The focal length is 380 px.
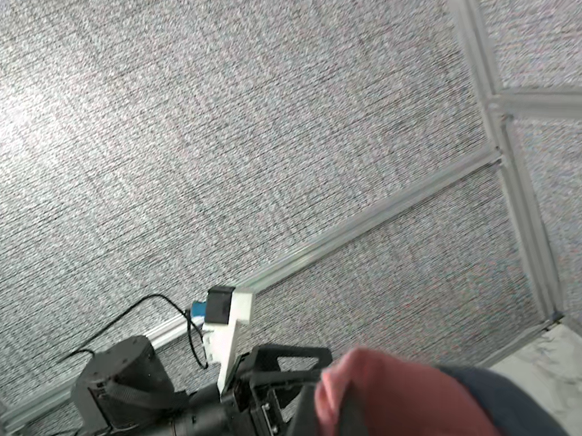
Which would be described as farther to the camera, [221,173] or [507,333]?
[507,333]

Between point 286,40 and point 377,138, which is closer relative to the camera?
point 286,40

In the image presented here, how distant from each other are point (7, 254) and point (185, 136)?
0.336 meters

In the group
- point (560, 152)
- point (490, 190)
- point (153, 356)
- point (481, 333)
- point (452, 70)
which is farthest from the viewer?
point (481, 333)

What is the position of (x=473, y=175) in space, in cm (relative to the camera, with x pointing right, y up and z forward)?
(36.9, 8.2, 71.9)

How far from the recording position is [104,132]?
642 mm

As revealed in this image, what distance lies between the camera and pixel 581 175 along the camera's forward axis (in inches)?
21.82

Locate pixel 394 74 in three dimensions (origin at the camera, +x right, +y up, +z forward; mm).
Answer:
(188, 243, 650)

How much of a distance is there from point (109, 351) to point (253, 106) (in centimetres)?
40.2

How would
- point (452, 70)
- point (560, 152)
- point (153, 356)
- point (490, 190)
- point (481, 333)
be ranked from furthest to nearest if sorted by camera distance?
1. point (481, 333)
2. point (490, 190)
3. point (452, 70)
4. point (560, 152)
5. point (153, 356)

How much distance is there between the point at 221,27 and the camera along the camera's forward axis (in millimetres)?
609

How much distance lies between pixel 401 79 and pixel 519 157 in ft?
0.894

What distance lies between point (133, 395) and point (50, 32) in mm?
518

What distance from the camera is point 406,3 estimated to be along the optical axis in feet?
2.026

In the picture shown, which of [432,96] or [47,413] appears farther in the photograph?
[47,413]

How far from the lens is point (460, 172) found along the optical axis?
69.7 cm

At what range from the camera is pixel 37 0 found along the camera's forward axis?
586mm

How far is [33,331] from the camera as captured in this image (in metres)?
0.718

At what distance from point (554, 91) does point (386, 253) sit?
393 millimetres

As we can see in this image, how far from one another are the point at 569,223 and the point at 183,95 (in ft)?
2.313

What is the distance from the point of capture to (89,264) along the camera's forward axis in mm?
697

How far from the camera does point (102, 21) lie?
598mm

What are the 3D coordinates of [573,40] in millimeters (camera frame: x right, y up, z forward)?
(378, 222, 450)
